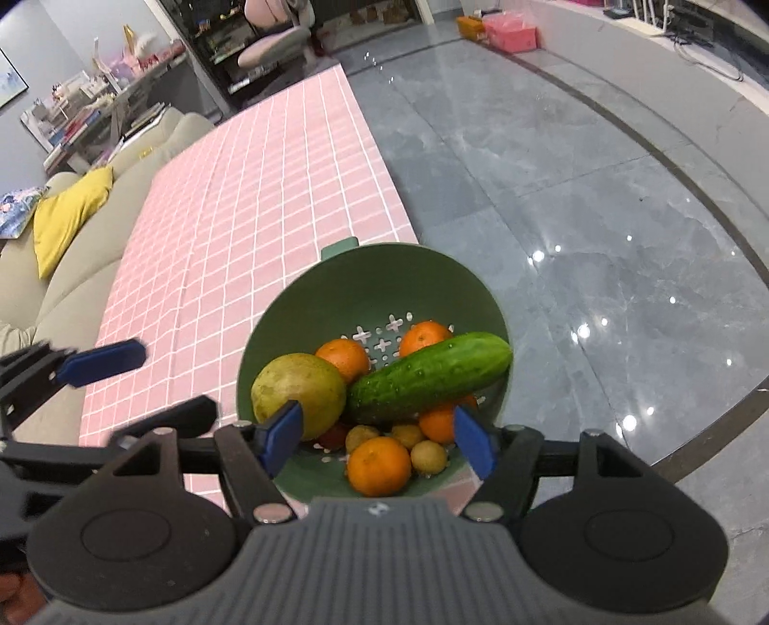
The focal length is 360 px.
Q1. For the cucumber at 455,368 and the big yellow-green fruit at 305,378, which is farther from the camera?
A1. The big yellow-green fruit is deeper.

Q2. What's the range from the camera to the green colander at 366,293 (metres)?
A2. Maybe 0.310 metres.

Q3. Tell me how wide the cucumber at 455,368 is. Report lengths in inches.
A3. Best guess: 1.4 inches.

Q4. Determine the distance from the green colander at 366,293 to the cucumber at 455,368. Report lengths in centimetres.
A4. About 13.7 centimetres.

